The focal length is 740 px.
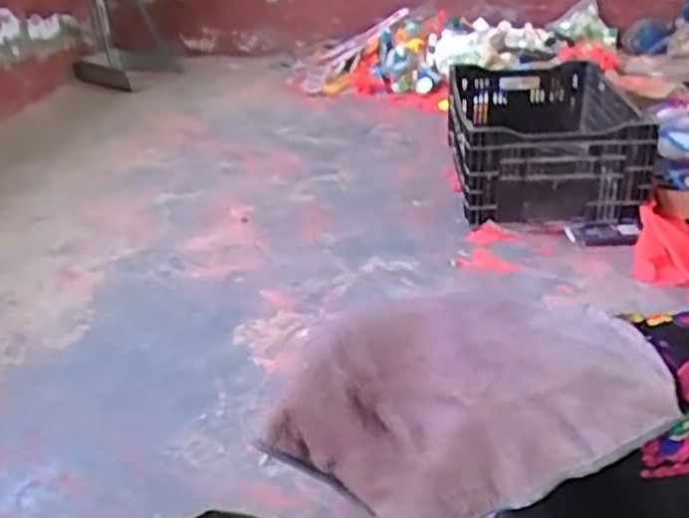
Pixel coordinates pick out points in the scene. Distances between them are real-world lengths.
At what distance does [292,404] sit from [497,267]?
1.130 meters

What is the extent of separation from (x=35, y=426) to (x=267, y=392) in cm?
38.0

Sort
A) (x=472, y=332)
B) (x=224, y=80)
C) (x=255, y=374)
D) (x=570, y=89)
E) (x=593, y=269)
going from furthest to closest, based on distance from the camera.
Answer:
(x=224, y=80)
(x=570, y=89)
(x=593, y=269)
(x=255, y=374)
(x=472, y=332)

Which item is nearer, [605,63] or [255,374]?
[255,374]

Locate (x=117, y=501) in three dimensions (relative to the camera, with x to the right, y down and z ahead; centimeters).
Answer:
(-31.8, 34.0, 103.7)

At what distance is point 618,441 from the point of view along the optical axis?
15.70 inches

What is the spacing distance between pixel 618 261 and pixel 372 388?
1.198m

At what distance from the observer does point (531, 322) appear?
436mm

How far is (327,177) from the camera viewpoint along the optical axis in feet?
6.728

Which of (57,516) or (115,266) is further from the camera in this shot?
(115,266)

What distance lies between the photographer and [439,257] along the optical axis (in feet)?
5.186

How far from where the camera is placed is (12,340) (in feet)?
4.676

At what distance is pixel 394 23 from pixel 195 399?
2.037 meters

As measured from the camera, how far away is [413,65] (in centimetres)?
274.0

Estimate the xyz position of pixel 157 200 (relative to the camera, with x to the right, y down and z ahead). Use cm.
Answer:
(-48.1, -15.0, 190.4)

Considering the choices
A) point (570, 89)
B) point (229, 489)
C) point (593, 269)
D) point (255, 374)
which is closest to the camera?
point (229, 489)

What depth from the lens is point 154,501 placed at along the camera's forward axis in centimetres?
101.8

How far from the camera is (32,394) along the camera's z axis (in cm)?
128.3

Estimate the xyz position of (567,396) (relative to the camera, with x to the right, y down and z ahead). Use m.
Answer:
(0.123, 0.076, 0.407)

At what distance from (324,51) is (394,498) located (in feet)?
8.513

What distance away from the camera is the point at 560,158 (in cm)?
160.5

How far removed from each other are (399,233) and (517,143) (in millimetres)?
349

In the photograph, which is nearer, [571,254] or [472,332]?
[472,332]
